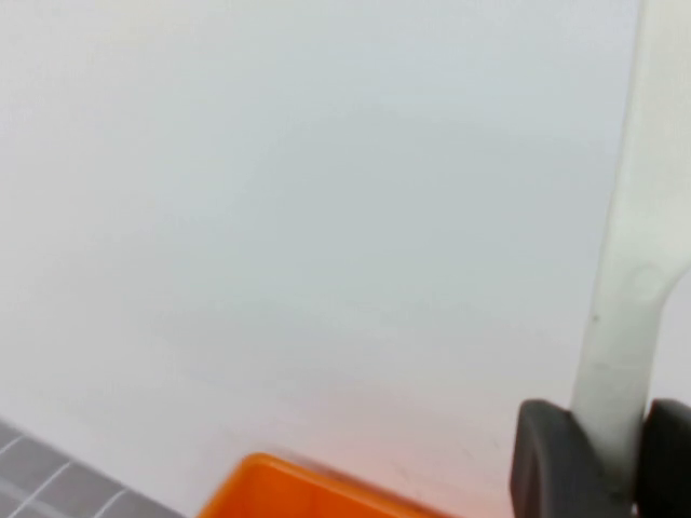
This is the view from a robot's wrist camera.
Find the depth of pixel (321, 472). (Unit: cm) 34.8 centimetres
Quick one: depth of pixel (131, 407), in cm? 38.3 centimetres
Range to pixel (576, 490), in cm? 8.6 centimetres
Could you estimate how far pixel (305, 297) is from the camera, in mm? 298 millimetres
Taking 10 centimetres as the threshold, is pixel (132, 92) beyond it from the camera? yes
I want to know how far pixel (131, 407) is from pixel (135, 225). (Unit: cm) 12.2 centimetres
